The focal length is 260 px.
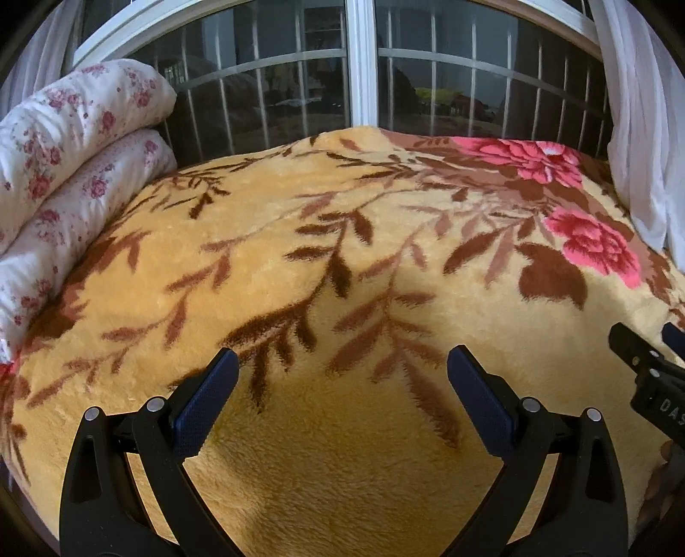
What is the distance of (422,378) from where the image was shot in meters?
0.138

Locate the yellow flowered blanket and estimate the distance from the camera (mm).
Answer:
[299, 240], 237 mm

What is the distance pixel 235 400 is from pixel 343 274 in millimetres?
124

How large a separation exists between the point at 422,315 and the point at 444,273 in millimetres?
51

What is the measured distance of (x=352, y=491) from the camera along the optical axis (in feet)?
0.282

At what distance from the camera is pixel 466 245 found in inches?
9.18

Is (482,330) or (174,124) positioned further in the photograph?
(174,124)

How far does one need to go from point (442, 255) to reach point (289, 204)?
18.4 centimetres

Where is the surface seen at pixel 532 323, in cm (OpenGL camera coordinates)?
(14.9, -3.5, -16.7)

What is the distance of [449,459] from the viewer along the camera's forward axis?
0.094 metres

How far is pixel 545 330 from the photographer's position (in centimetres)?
16.0

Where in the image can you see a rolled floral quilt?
(64, 163)

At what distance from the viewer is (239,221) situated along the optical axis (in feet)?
0.889

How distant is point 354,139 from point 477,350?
443mm

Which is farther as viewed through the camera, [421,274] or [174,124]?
[174,124]

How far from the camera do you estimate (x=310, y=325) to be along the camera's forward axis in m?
0.173

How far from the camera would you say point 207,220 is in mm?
280

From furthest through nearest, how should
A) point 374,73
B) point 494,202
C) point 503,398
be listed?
point 374,73 > point 494,202 > point 503,398

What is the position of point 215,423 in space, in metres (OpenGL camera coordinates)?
(-0.067, -0.076, -0.112)
